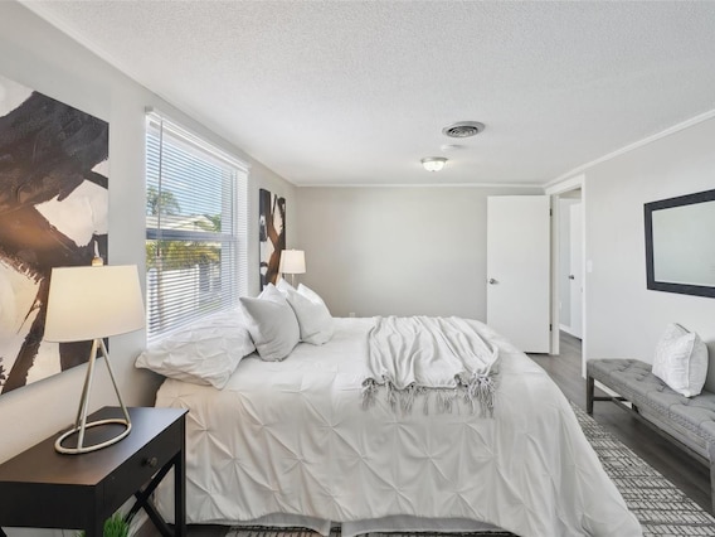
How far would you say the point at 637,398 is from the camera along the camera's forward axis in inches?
94.3

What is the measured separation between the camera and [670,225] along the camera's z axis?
2609 millimetres

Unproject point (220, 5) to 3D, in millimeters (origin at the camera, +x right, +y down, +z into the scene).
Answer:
(-503, -965, 1276)

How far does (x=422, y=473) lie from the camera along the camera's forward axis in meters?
1.73

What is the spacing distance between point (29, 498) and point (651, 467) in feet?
10.5

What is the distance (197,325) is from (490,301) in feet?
12.6

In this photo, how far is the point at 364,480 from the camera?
173 cm

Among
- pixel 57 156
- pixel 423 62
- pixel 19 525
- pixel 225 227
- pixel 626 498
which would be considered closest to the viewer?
pixel 19 525

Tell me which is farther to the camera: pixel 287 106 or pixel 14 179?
pixel 287 106

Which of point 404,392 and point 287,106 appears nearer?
point 404,392

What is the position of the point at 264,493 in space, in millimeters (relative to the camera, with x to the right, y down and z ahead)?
(-468, 1132, 1753)

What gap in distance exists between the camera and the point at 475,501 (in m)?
1.70

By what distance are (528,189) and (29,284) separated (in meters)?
5.19

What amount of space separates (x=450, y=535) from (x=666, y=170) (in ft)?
9.66

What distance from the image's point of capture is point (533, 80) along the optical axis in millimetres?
1848

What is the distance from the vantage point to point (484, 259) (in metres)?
4.88

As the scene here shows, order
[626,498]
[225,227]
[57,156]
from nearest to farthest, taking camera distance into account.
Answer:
[57,156], [626,498], [225,227]

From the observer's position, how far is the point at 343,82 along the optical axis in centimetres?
185

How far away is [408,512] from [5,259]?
6.42 feet

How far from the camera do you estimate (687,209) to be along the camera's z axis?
245cm

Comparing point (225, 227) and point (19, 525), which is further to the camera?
point (225, 227)

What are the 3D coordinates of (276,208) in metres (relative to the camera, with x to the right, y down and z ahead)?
(-0.93, -0.68, 3.96)

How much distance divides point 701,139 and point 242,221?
11.5 ft
